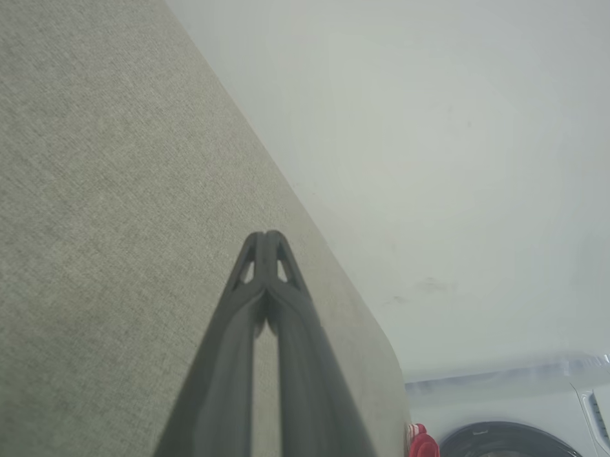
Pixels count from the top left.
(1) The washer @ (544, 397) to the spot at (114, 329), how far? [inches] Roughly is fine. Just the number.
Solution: 52
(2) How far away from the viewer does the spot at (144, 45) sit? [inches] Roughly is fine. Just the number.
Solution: 10
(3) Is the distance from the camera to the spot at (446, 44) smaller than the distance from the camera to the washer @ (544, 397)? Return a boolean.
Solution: true
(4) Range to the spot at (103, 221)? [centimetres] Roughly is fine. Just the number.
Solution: 17
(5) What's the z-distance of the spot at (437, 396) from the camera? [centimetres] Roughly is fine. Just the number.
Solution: 118
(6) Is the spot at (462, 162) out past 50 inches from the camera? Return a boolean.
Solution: false
